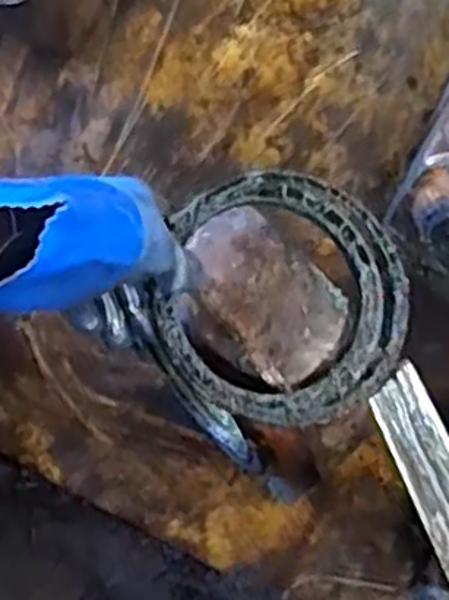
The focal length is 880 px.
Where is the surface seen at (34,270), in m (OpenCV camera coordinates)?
(-0.090, -0.015, 0.413)

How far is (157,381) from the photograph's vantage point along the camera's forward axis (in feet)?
2.706

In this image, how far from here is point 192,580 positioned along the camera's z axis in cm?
78.3

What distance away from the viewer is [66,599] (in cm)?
77.4

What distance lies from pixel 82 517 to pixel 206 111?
1.403 ft

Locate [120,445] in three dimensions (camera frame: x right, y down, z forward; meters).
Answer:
(-0.095, 0.130, 0.810)

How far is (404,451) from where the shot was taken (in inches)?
22.20

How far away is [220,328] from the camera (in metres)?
0.604

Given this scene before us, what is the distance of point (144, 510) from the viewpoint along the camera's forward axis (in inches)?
31.32

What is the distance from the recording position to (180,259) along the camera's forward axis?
1.788 ft

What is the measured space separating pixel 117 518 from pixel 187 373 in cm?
27.7

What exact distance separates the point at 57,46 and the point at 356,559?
0.591m

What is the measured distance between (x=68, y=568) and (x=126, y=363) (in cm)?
18.3

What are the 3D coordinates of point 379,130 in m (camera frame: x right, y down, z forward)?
(0.163, -0.180, 0.930)

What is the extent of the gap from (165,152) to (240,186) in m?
0.330

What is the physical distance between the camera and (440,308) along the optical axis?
88.3 cm

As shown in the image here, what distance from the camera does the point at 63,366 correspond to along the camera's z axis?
82.5 centimetres
